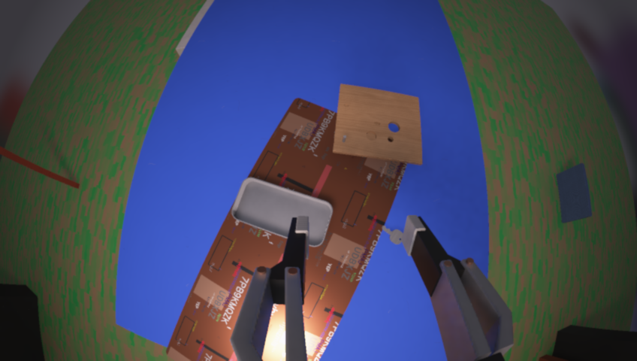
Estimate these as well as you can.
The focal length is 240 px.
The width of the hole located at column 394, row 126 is 24 mm.
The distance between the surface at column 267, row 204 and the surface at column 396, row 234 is 227 mm.
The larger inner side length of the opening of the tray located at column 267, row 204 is 156 mm.
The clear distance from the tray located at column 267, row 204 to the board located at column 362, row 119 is 93 mm.
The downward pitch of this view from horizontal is 73 deg.
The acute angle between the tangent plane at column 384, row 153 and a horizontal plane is 0 deg.
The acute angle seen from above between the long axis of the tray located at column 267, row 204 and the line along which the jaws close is 17 deg.
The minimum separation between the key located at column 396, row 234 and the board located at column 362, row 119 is 121 mm.
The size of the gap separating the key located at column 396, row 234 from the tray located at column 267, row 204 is 89 mm.
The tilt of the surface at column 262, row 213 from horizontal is 0 deg.
